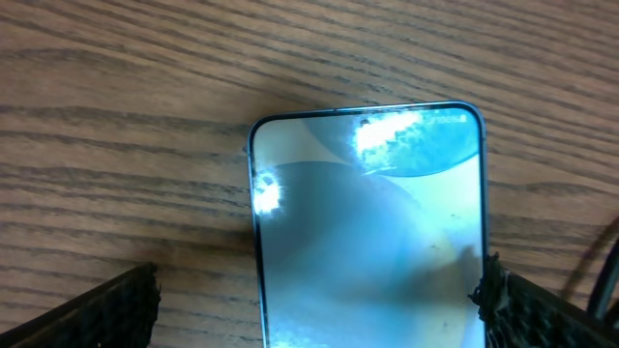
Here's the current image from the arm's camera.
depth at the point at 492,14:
10.5 cm
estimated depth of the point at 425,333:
10.3 cm
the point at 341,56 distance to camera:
10.6 cm
